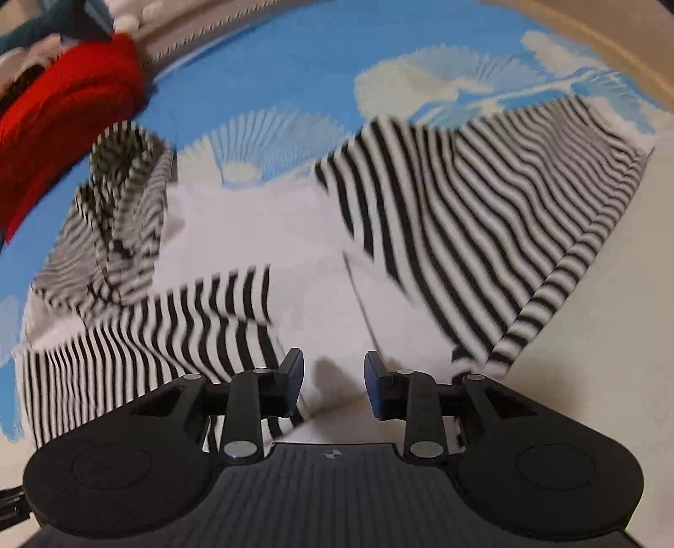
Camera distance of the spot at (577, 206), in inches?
Roughly 7.9 in.
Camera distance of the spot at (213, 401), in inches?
Roughly 3.3 in.
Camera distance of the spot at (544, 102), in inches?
Roughly 10.3 in.
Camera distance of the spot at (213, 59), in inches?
Roughly 22.0 in.
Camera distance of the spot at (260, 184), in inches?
Roughly 11.7 in.
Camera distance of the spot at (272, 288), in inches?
Roughly 8.9 in.
